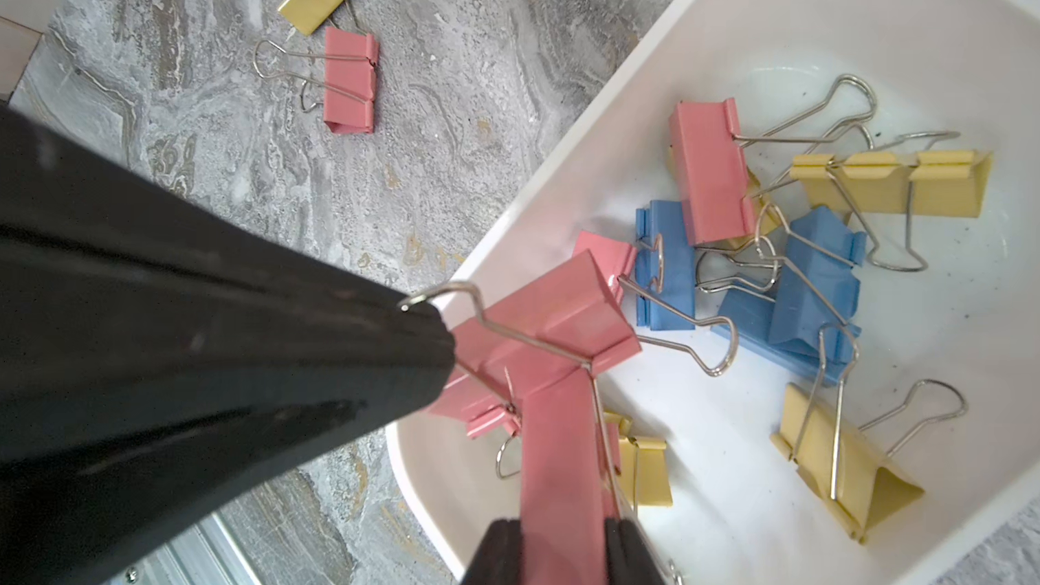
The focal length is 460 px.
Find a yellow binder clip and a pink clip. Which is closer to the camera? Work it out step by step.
Yellow binder clip: at (851, 473), depth ≈ 15.3 cm
Pink clip: at (709, 163), depth ≈ 17.7 cm
Comparison: 15.3 < 17.7
Closer to the camera: yellow binder clip
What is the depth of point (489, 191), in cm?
24.4
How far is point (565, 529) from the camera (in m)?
0.083
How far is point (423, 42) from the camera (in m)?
0.260
